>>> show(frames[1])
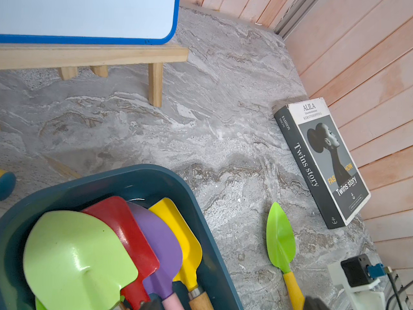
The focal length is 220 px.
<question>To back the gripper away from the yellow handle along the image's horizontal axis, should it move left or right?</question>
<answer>Left.</answer>
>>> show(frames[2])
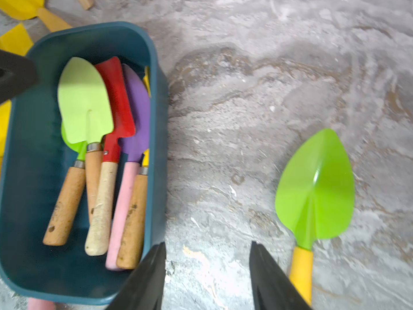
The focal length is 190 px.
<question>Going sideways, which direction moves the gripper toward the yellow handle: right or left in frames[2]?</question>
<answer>Right.</answer>
